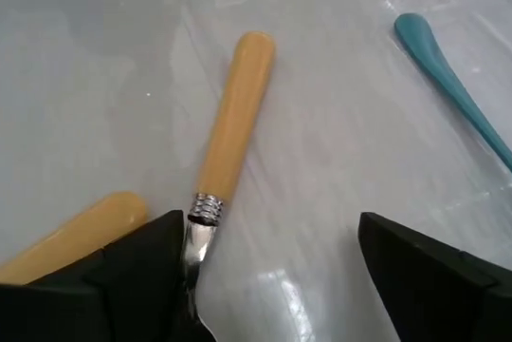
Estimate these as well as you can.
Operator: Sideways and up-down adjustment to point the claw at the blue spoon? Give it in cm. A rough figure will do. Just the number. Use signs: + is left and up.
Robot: (-8, 7)
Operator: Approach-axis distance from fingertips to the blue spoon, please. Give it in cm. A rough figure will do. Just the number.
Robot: 8
